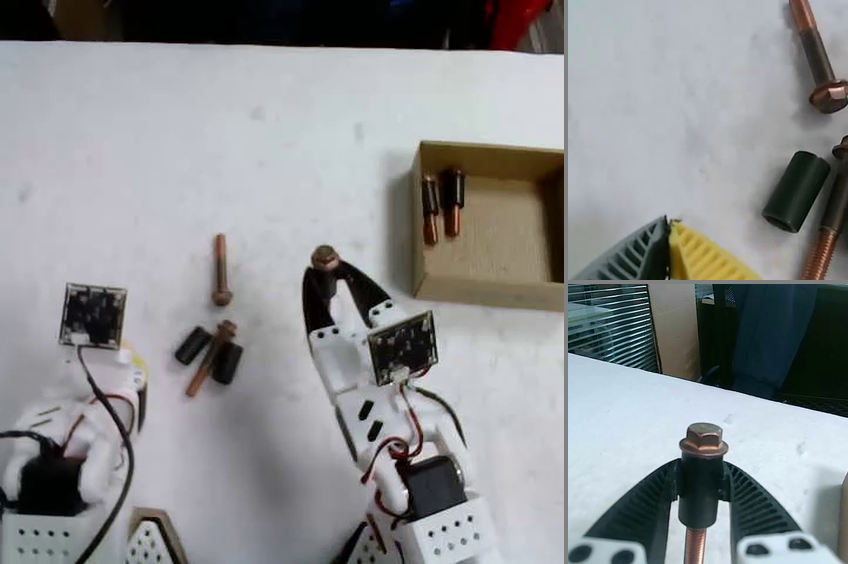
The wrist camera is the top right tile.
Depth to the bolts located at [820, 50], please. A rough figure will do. roughly 19 cm
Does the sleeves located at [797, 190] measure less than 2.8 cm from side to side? yes
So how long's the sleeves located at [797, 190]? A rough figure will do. roughly 4 cm
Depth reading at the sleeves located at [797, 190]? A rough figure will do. roughly 16 cm
